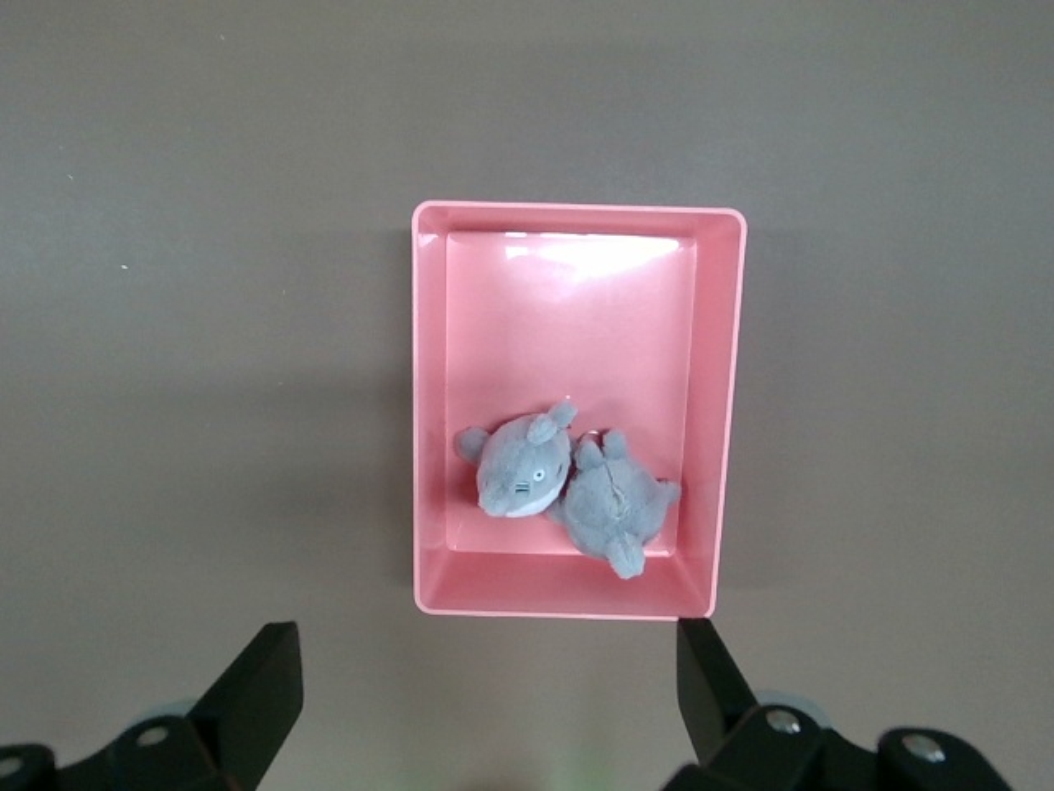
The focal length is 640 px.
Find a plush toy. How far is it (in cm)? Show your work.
Position in the image: (560, 480)
Edges: (476, 480), (571, 452)
Apparent span = √((571 - 476)² + (480 - 452)²) = 99 px
Actual span ≈ 8.1 cm
Depth = focal length × actual span / apparent span = 640 × 8.1 / 99 = 52.4 cm
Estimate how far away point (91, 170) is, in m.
0.550
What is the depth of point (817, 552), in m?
0.603
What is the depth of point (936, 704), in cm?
62.9
